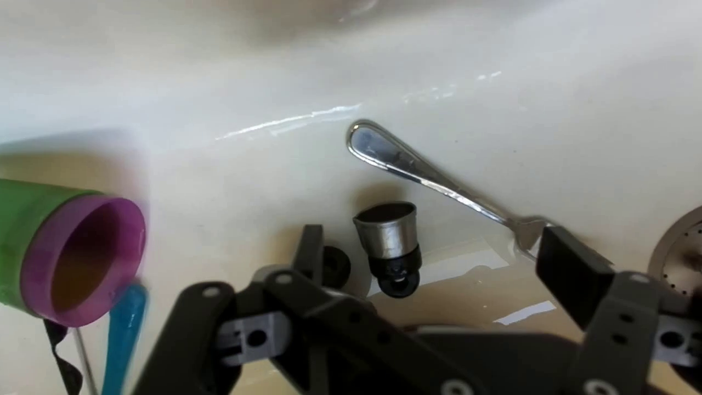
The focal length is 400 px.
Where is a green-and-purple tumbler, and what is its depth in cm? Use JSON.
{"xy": [40, 266], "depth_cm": 20.5}
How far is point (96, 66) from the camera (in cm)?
25.6
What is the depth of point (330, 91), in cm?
26.5
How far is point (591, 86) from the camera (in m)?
0.271
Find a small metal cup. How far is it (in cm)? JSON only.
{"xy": [386, 232], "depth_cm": 25.3}
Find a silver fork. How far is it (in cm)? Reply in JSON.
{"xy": [439, 185], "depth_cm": 27.8}
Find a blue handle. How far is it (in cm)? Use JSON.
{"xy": [125, 334], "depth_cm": 29.1}
